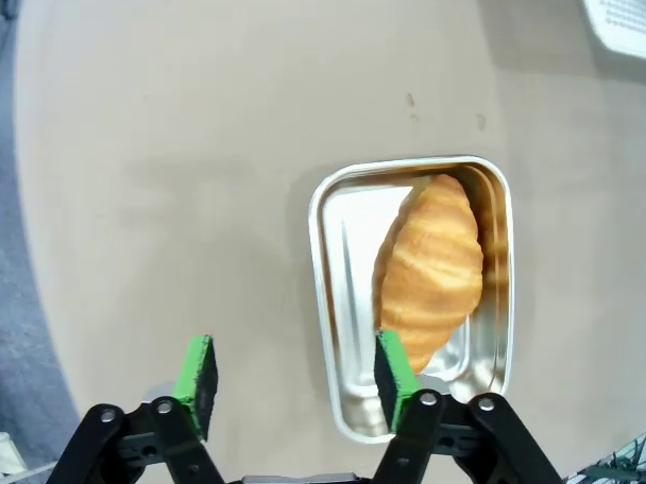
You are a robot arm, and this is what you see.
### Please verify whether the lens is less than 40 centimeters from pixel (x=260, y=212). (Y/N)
Y

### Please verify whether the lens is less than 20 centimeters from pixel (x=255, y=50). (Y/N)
N

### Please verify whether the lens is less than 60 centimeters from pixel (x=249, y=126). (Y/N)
Y

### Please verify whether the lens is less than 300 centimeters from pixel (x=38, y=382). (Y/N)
Y

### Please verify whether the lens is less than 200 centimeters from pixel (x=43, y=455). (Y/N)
Y

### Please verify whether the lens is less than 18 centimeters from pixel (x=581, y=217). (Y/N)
N

